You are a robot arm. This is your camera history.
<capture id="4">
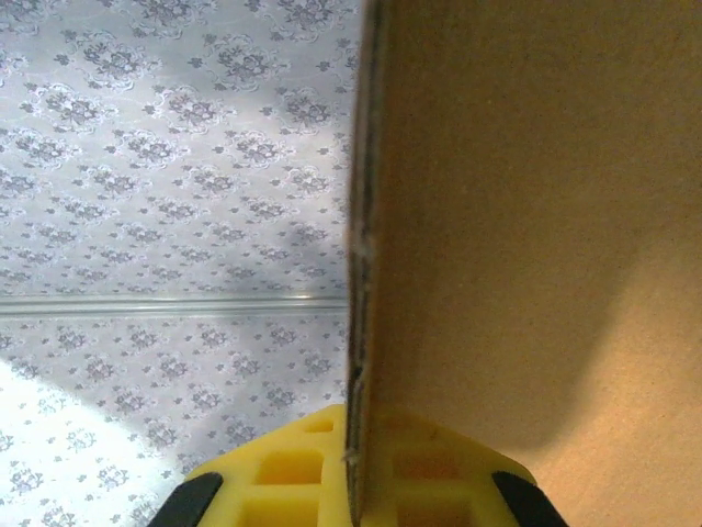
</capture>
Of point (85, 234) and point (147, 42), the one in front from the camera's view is point (147, 42).
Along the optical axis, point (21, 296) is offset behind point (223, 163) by twenty-five centimetres.
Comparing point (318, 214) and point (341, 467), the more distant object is point (318, 214).
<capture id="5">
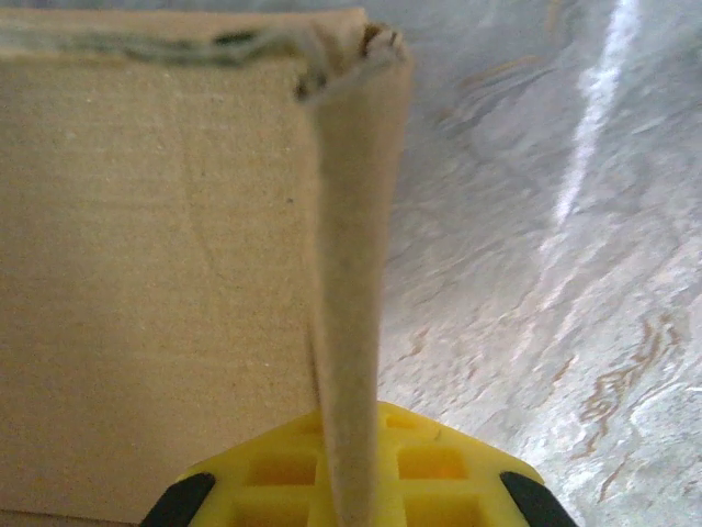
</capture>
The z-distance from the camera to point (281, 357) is twelve centimetres.
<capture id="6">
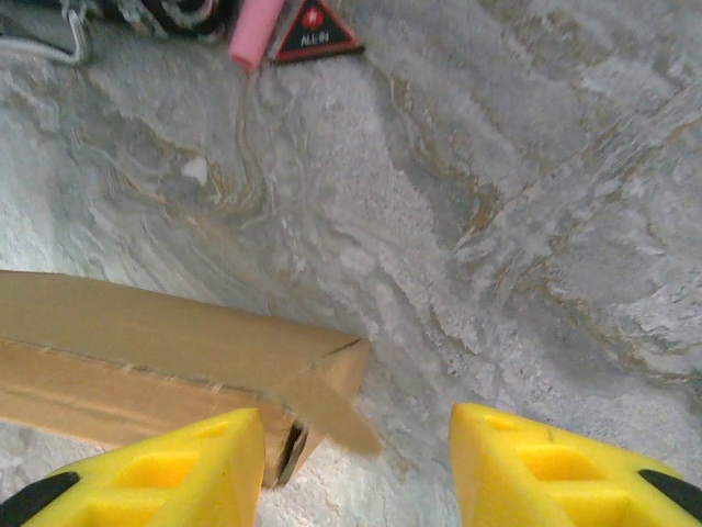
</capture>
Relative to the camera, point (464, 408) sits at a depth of nine centimetres.
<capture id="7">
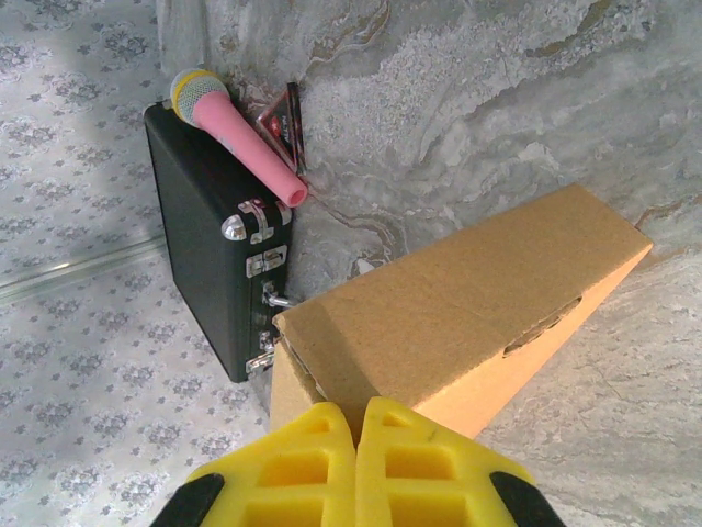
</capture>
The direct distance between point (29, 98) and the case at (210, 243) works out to thirty-three centimetres.
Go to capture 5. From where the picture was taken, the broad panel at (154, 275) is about eleven centimetres away.
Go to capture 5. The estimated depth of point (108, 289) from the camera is eleven centimetres.
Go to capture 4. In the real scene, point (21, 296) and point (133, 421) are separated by thirty-three centimetres, point to point.
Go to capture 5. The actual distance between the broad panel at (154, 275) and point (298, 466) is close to six centimetres.
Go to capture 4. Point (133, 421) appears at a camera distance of seventy-two centimetres.
